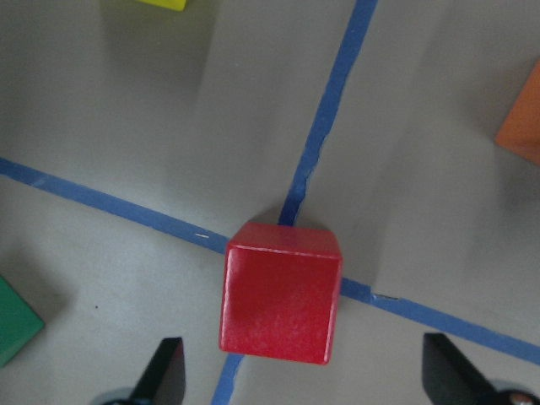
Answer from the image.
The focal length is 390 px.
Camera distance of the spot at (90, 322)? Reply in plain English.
The distance from the camera to the spot at (90, 322) comes out to 22.9 centimetres.
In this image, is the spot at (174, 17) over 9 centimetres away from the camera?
yep
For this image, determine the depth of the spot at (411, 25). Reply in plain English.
Along the camera's viewing axis, the spot at (411, 25) is 19.1 centimetres out.
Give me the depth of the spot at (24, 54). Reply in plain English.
Relative to the camera, the spot at (24, 54) sits at a depth of 21.1 centimetres.
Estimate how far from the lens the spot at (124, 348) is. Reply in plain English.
By my estimate, the spot at (124, 348) is 22.9 centimetres from the camera.
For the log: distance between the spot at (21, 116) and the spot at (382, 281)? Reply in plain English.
The estimated distance from the spot at (382, 281) to the spot at (21, 116) is 21.7 centimetres.
